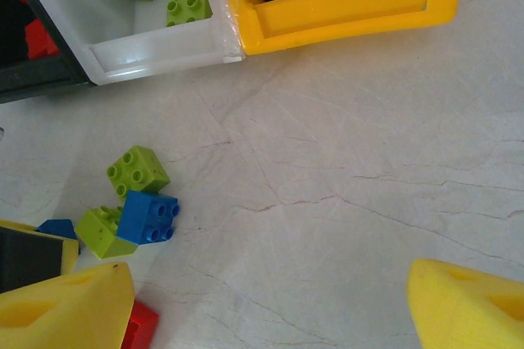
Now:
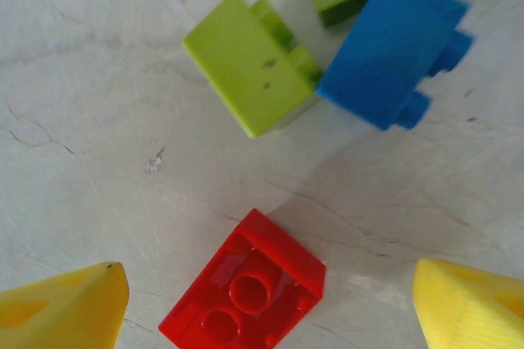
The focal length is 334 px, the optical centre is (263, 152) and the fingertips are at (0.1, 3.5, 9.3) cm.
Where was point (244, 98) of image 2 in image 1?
[94, 244]
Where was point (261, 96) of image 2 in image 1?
[99, 242]
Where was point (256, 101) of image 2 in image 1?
[98, 244]
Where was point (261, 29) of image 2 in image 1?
[97, 218]
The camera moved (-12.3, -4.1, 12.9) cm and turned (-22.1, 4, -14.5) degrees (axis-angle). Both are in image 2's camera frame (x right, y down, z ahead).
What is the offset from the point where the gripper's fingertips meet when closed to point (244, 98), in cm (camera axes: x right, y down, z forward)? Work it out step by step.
Same point in image 1: (94, 244)
Lens distortion: small
Corrected for the turn = (94, 244) rotated by (22.1, -4, 14.5) degrees = (63, 65)
Parallax in x = 63 - 244 = -181 px
Pixels from centre = 63 - 263 = -200 px
Depth = (focal length * move right - pixels from centre * move ahead) / parallax = (334 * (-12.3) - (-200) * 12.9) / (-181) = (-4108.2 - (-2580)) / (-181) = -1528.2 / (-181) = 8.4 cm
Right of the camera = (x - centre x) * depth / focal length = (244 - 263) * 8.4 / 334 = -0.5 cm
Down from the camera = (y - centre y) * depth / focal length = (98 - 152) * 8.4 / 334 = -1.4 cm
From the fingertips = (right, down, depth) - fingertips = (-0.5, -1.4, 8.4) - (0.1, 3.5, 9.3) = (-0.6, -4.9, -0.9) cm
Is that point where the fingertips would close? no
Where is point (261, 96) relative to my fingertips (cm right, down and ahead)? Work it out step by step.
Same point in image 1: (99, 242)
Lens distortion: small
Corrected for the turn = (99, 242) rotated by (22.1, -4, 14.5) degrees = (68, 65)
Parallax in x = 68 - 261 = -193 px
Pixels from centre = 68 - 263 = -195 px
Depth = (focal length * move right - pixels from centre * move ahead) / parallax = (334 * (-12.3) - (-195) * 12.9) / (-193) = (-4108.2 - (-2515.5)) / (-193) = -1592.7 / (-193) = 8.3 cm
Right of the camera = (x - centre x) * depth / focal length = (261 - 263) * 8.3 / 334 = 0.0 cm
Down from the camera = (y - centre y) * depth / focal length = (96 - 152) * 8.3 / 334 = -1.4 cm
From the fingertips = (right, down, depth) - fingertips = (0.0, -1.4, 8.3) - (0.1, 3.5, 9.3) = (-0.1, -4.9, -1.0) cm
Is that point where the fingertips would close? no
